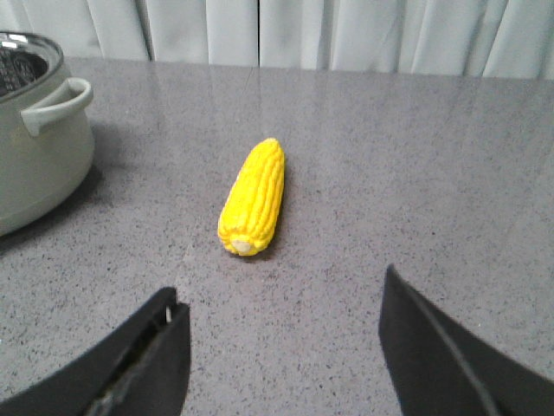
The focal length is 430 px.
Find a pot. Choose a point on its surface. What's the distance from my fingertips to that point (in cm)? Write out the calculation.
Where the fingertips would meet: at (285, 315), depth ≈ 11.7 cm
Pot: at (47, 142), depth ≈ 38.5 cm
Forward = object depth − fingertip depth = 38.5 − 11.7 = 26.8 cm
Right of the fingertips ≈ -20.6 cm
Down from the fingertips ≈ -8.1 cm
Distance = √(forward² + right² + down²) = √(26.8² + (-20.6)² + (-8.1)²) = 34.8 cm
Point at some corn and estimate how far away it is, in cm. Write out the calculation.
Position in the image: (251, 210)
Edge pixels: (230, 190), (280, 202)
Apparent span = √((280 − 230)² + (202 − 190)²) = 51 px
True span ≈ 4.9 cm
Depth = focal length × true span / apparent span = 430 × 4.9 / 51 = 41.3 cm
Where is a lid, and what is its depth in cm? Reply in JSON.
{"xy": [29, 56], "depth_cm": 45.5}
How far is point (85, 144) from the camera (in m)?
0.445
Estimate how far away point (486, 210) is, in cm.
45.4
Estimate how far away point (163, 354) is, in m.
0.094
